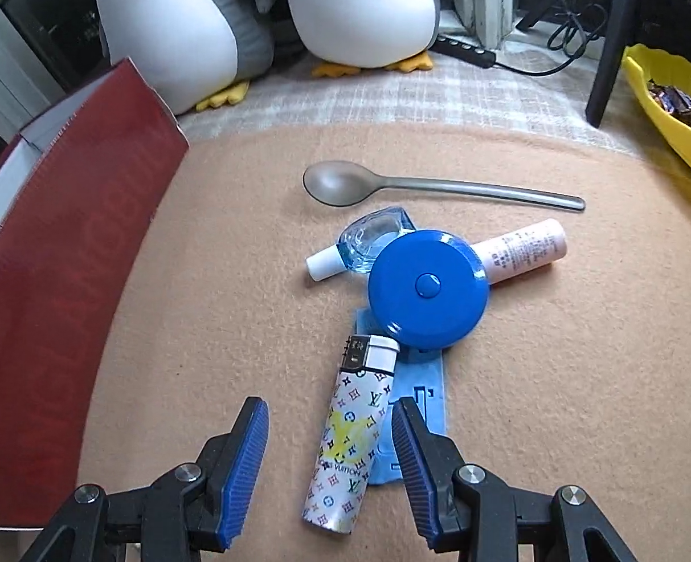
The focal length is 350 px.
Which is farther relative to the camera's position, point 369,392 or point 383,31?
point 383,31

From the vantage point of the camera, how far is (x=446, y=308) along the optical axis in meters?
0.135

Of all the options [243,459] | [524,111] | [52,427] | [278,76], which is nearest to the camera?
[243,459]

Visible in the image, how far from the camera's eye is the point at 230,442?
0.085 meters

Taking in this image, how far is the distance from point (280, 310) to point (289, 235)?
47 millimetres

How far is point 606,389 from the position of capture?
0.409ft

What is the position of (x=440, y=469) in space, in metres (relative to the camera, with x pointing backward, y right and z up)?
(-0.075, 0.024, -0.045)

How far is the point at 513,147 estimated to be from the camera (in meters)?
0.200

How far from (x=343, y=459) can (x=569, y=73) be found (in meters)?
0.359

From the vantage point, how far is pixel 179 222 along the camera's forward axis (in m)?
0.223

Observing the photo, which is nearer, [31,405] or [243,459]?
[243,459]

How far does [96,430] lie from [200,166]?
203 millimetres

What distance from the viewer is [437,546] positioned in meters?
0.059

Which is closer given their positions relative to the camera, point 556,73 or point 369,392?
point 369,392

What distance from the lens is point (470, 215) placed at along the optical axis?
0.181 m

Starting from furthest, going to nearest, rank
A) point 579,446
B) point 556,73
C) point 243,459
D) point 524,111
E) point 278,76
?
point 278,76 > point 556,73 > point 524,111 > point 579,446 > point 243,459

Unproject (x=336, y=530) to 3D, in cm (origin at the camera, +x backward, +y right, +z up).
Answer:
(-11.1, -0.2, -9.6)

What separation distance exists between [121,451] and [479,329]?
202 millimetres

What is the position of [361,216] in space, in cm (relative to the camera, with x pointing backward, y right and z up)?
(-19.3, 0.9, 3.6)

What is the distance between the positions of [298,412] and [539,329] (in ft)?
0.387

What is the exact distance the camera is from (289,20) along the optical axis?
0.294m

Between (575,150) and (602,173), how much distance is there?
0.025 metres

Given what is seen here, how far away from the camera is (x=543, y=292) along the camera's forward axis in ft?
0.503
